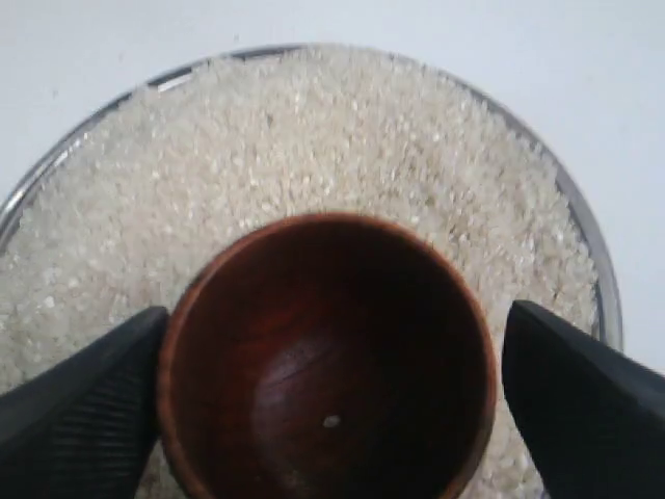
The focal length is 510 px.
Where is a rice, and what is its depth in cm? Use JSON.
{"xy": [322, 129], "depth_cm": 21.6}
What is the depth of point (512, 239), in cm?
19.0
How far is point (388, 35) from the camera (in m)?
0.300
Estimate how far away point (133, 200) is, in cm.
19.5
